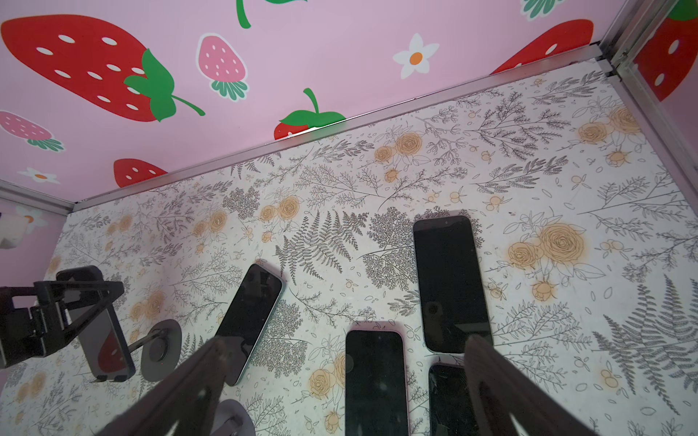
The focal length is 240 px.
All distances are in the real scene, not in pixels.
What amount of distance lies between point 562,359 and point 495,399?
25.1cm

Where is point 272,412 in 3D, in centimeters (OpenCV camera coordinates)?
(-9.3, 23.8, 31.3)

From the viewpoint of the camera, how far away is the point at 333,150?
1.390 feet

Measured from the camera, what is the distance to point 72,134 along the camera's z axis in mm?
458

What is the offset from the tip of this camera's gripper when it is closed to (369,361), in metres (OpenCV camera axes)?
(0.029, 0.112, 0.193)

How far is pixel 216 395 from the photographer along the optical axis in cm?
8.9

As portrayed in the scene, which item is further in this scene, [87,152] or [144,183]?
[144,183]

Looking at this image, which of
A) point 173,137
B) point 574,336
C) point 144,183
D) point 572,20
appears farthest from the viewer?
point 144,183

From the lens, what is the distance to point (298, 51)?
1.137ft

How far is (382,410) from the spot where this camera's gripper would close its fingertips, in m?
0.235

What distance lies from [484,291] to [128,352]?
0.456 m

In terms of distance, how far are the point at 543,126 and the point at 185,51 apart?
49.7 centimetres

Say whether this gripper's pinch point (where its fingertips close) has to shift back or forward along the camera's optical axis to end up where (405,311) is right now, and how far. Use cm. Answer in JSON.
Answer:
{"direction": "forward", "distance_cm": 20.9}

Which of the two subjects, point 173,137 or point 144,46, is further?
point 173,137

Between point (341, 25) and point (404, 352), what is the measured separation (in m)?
0.390

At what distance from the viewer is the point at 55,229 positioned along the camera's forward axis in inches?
24.66

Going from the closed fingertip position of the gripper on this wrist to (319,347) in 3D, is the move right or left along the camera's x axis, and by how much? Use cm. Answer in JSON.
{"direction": "left", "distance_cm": 3.4}

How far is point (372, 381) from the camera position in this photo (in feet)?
0.923

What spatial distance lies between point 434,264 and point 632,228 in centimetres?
20.5

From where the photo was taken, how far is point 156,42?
328mm

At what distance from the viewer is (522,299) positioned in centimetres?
27.0

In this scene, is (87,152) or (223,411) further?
(87,152)

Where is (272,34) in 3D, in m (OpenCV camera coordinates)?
(-0.097, -0.224, 0.326)

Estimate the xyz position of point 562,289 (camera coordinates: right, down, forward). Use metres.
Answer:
(0.233, 0.076, 0.262)

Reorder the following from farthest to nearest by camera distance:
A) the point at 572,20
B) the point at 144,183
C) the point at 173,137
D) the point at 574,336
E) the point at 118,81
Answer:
the point at 144,183 → the point at 173,137 → the point at 118,81 → the point at 572,20 → the point at 574,336

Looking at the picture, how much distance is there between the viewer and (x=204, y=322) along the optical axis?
391 mm

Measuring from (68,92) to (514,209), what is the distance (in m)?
0.675
